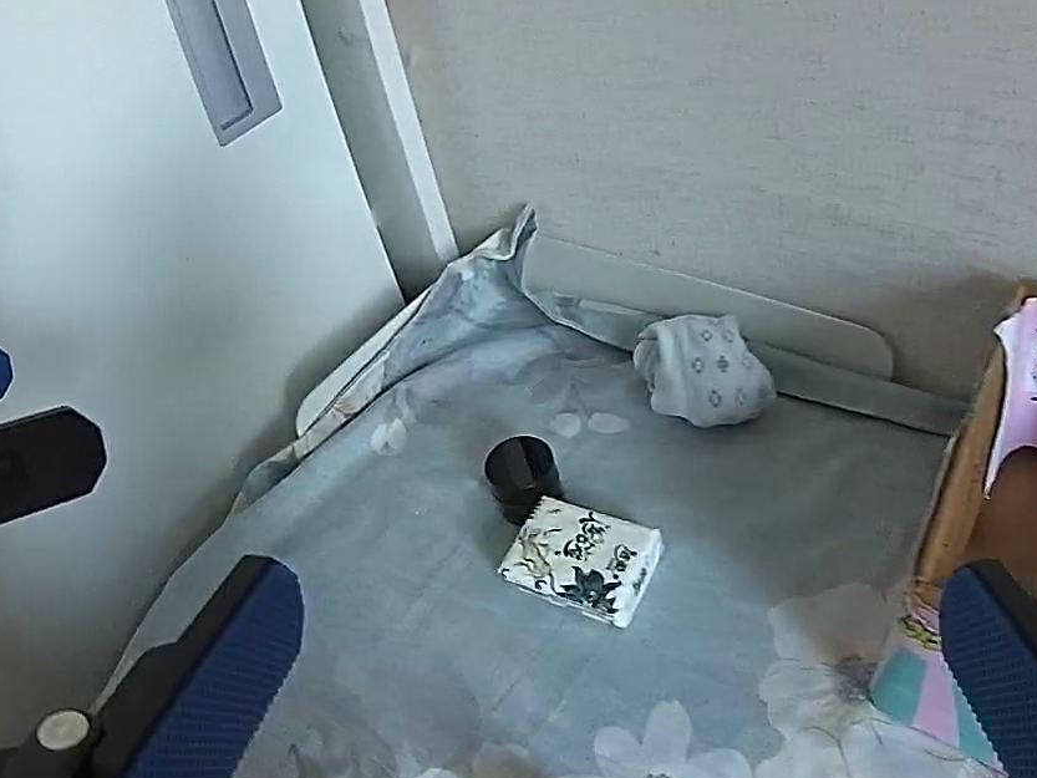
> Which side of the image is free of the pink-lined cardboard box seen at (956, 497), right or left?
Left.
> In a mirrored copy of this image, which would be further right, the rolled grey sock seen at (703, 369) or the black jar?
The black jar.
> Cutting a strip off one side of this photo to lose the rolled grey sock seen at (703, 369) but keep the black jar, which side should I cut, right or left?
Right.
> Ranking the objects by how close they appear to the image's bottom edge, closest first, does the rolled grey sock seen at (703, 369) rank above the floral packet seen at (583, 562)?
No.
